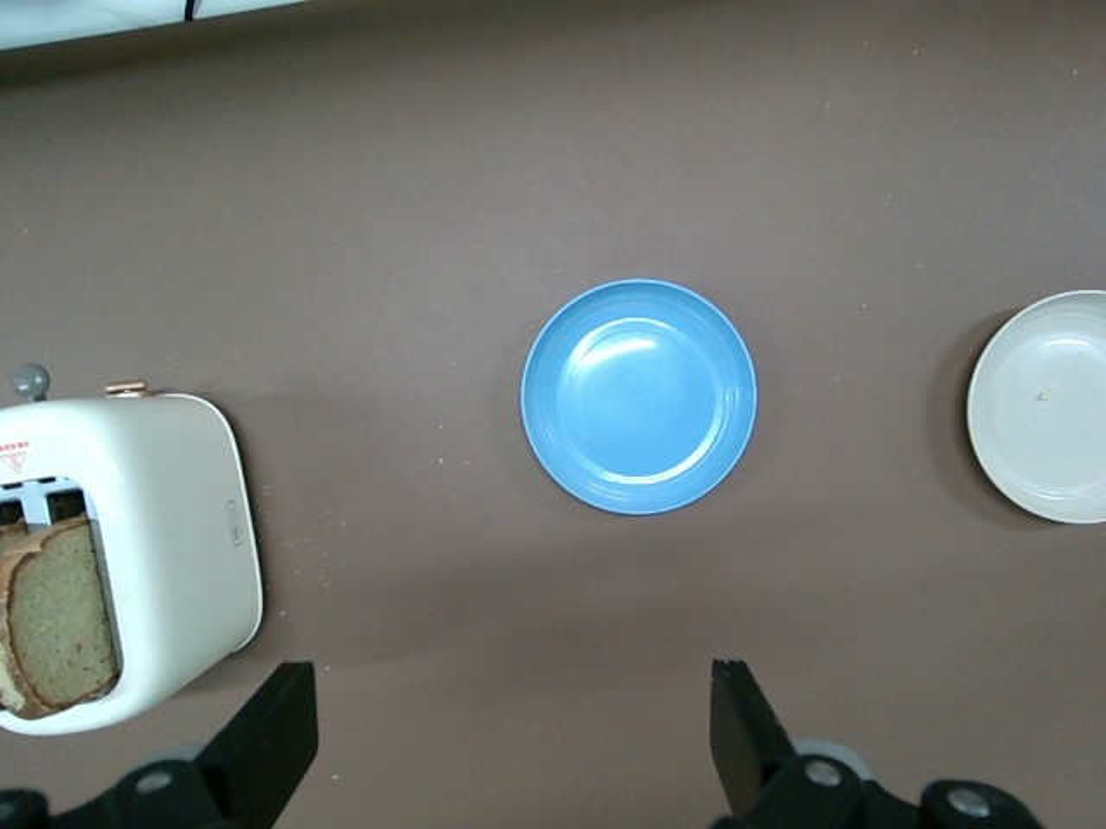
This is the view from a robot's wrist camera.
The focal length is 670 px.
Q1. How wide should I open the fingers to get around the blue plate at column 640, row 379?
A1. Probably around 19.9 cm.

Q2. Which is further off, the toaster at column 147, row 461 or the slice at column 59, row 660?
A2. I think the toaster.

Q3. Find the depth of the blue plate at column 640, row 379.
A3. Around 58.1 cm.

